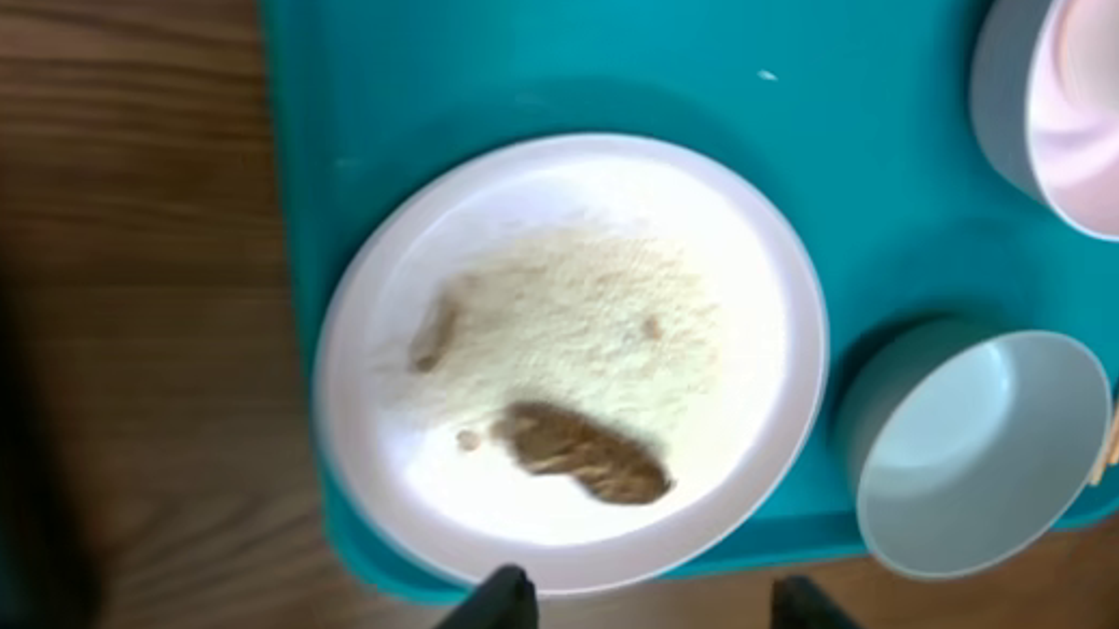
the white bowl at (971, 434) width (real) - 11.9 cm.
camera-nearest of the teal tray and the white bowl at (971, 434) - The teal tray.
